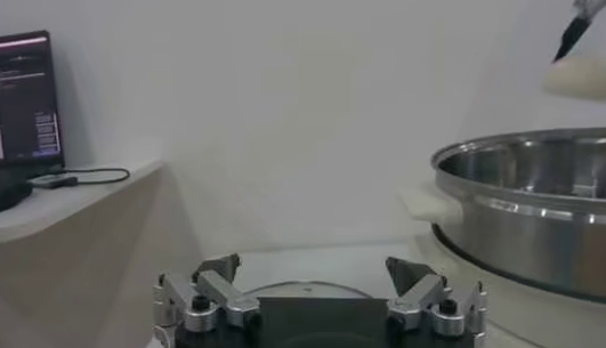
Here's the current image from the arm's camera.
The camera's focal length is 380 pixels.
**Guess how far the point at (257, 16) is from the lens. I need it in millimeters. No need to be exact. Write numbers in words.**
Six hundred sixty-four millimetres

**The held baozi at (582, 78) or the point at (19, 25), farther from camera?**
The point at (19, 25)

**Taking depth into account, what's the distance between the point at (468, 176) and the point at (257, 16) in millimeters? No need to be exact. Write numbers in words.**
Four hundred fifty-two millimetres

**please estimate depth for the point at (285, 167)
I need it in millimeters. No need to be exact. Write numbers in words.**
Seven hundred fourteen millimetres

**What's the front-to-back distance from the point at (468, 176) to the point at (186, 219), relative to the camera in millimeters? No need to be exact. Write numbers in words.**
Three hundred eleven millimetres

**Roughly how far is the held baozi at (582, 78) from the point at (200, 219) in the actual scene in millimeters? No need to be exact. Write numbers in words.**
Six hundred forty-seven millimetres

